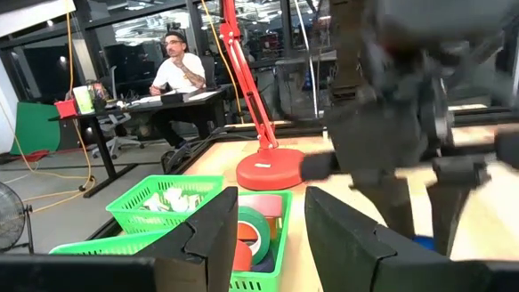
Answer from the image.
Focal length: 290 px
Input: how far forward must the claw go to be level with the green basket at (263, 284)
Output: about 4.3in
Input: How far is the tape rolls at (256, 228) beyond where the jaws currently end, along the gripper axis?
Output: about 6.7in
Input: From the hand camera, give the tape rolls at (256, 228)'s vertical offset from the gripper centerline.
Output: 5.3in down
